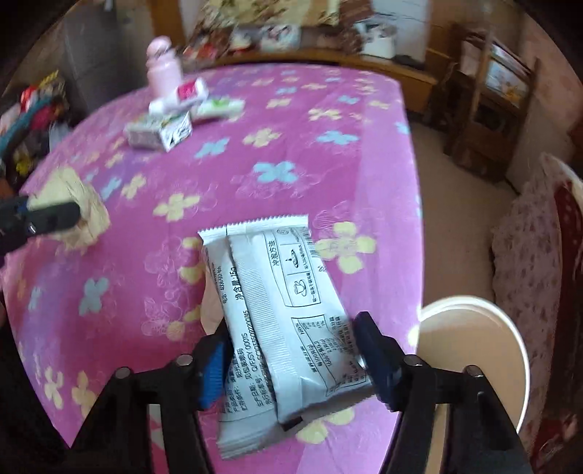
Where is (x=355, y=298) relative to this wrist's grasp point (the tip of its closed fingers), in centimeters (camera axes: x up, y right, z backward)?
(1.3, 3.6, 0.0)

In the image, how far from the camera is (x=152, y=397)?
0.190ft

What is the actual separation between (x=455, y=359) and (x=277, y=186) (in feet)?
1.266

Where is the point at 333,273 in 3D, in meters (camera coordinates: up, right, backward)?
(-0.009, 0.025, -0.139)

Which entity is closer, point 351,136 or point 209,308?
point 209,308

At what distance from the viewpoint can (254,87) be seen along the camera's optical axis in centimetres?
34.5

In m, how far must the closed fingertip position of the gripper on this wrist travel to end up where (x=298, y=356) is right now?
0.037

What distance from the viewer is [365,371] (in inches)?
3.69

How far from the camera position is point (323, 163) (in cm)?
19.6

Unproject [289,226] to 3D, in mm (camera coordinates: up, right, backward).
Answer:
(21, -3, -146)

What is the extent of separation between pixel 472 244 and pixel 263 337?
2.995ft

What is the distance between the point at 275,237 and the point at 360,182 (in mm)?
101

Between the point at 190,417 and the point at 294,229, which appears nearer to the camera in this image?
the point at 190,417

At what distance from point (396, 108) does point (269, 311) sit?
38.3 cm

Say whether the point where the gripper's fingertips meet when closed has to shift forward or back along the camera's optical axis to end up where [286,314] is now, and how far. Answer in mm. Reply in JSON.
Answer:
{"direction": "back", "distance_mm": 25}

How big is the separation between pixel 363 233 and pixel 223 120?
0.256 metres

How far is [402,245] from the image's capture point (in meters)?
0.148

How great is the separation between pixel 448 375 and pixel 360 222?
12.0 cm

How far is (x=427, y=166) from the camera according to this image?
2.955ft

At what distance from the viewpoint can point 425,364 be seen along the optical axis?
6.7 cm

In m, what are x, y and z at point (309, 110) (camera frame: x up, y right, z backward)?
(0.208, 0.022, -0.265)

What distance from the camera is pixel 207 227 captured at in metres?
0.160

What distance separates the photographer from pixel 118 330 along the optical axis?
0.118m

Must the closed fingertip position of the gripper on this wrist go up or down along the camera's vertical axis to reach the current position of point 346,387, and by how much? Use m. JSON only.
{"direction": "down", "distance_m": 0.022}

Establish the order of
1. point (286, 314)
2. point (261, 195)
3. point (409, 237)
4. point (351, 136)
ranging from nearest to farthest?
point (286, 314) < point (409, 237) < point (261, 195) < point (351, 136)

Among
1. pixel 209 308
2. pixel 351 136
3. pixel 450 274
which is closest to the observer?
pixel 209 308

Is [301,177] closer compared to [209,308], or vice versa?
[209,308]
